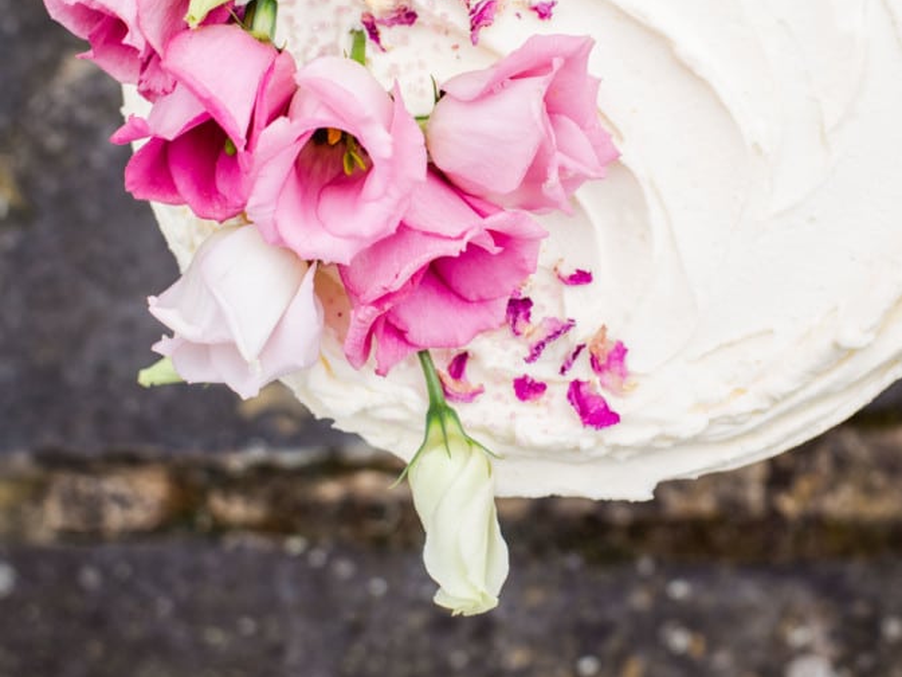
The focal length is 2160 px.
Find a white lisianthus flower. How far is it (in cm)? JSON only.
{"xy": [459, 517], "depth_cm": 46.6}
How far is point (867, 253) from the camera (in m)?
0.523
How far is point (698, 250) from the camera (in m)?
0.518
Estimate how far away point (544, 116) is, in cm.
42.7
